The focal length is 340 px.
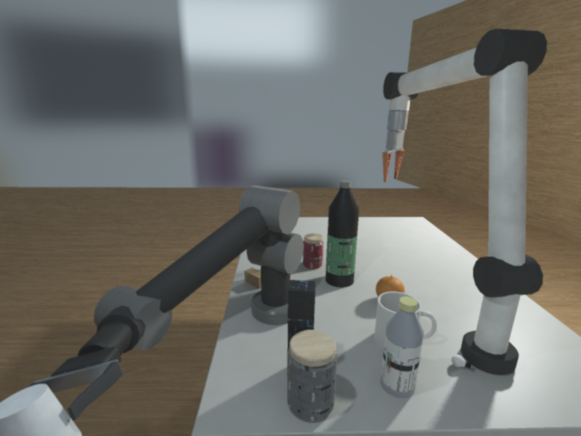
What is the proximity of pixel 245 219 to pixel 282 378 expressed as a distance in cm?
32.9

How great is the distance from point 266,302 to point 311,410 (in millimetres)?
318

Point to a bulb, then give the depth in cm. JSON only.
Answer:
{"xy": [460, 362], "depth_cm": 68.5}

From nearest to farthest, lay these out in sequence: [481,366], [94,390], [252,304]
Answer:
1. [94,390]
2. [481,366]
3. [252,304]

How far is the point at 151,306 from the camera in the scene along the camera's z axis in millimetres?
633

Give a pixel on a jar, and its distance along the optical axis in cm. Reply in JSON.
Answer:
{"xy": [313, 251], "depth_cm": 108.9}

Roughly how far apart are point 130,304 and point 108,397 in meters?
1.12

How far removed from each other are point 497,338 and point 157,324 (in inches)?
26.45

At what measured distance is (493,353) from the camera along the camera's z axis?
2.243ft

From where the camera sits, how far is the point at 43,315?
2003 millimetres

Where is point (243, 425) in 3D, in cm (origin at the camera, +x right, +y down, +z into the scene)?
(-7.8, 34.6, 56.3)

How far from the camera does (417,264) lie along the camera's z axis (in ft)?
3.80

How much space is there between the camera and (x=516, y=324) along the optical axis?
32.97 inches

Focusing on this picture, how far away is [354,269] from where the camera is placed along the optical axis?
100.6 centimetres

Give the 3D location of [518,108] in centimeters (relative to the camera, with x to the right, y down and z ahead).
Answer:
(41.3, -19.8, 61.2)

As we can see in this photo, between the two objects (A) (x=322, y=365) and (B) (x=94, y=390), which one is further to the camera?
(A) (x=322, y=365)

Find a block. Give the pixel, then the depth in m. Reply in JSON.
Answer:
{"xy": [253, 277], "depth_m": 0.995}

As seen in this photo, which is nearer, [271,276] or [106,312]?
[106,312]

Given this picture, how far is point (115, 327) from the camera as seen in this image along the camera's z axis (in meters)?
0.57

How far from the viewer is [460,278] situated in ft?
3.48
